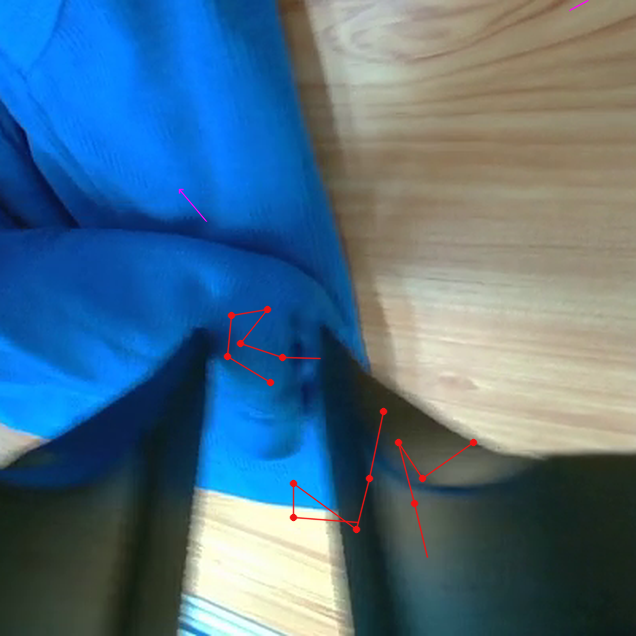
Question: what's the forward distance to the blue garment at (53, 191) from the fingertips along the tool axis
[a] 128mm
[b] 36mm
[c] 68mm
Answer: [b] 36mm

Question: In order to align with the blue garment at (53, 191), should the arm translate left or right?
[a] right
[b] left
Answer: [b] left

